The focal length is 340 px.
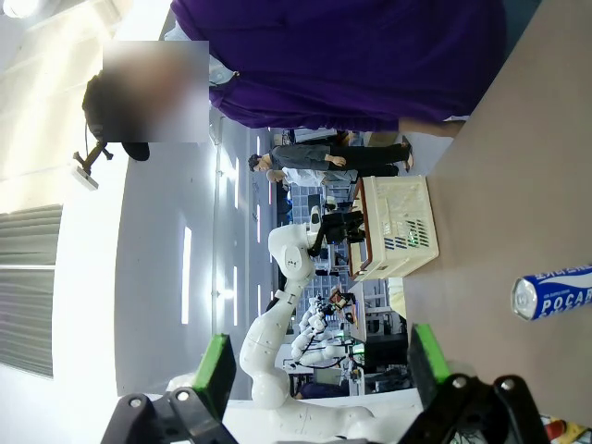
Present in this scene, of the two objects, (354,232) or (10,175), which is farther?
(10,175)

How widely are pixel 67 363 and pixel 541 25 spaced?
271.1cm

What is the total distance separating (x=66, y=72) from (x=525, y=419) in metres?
3.748

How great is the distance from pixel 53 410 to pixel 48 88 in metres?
2.895

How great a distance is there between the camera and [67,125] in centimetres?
234.0

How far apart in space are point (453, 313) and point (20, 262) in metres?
2.927

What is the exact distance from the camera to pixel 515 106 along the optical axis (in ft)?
1.493

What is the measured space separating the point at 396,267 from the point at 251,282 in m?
3.753

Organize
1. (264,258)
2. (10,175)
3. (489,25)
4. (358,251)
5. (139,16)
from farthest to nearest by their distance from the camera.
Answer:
(264,258) > (139,16) > (10,175) > (358,251) > (489,25)

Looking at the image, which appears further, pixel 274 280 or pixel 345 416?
pixel 274 280

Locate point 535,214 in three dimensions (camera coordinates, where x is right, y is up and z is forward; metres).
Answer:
(0.385, 0.023, 0.441)

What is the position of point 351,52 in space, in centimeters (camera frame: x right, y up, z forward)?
(11.2, 35.1, 59.7)

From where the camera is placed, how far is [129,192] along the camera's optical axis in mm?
2155

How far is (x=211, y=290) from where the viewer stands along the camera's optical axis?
11.032 feet

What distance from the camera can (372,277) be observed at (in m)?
1.123

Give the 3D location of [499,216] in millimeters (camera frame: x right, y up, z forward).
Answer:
(389, 22, 555)

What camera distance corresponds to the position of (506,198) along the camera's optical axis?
52.5 cm

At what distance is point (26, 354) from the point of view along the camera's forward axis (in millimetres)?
1824

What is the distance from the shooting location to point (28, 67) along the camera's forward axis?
97.34 inches

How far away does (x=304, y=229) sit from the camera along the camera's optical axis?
1007 millimetres

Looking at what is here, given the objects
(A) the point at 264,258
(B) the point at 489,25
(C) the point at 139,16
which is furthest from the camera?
(A) the point at 264,258

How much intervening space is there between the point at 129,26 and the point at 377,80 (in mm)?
3036

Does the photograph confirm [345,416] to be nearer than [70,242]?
Yes
